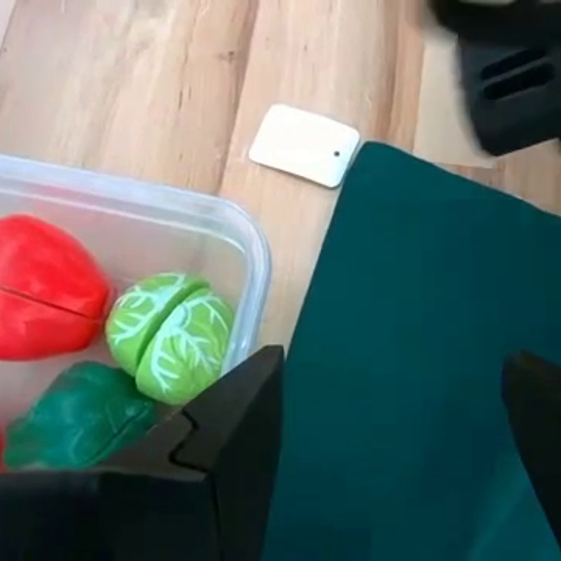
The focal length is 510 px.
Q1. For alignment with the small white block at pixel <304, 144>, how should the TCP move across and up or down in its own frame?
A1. 3.0 cm left and 3.2 cm up

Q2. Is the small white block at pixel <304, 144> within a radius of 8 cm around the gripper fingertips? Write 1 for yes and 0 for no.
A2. 0

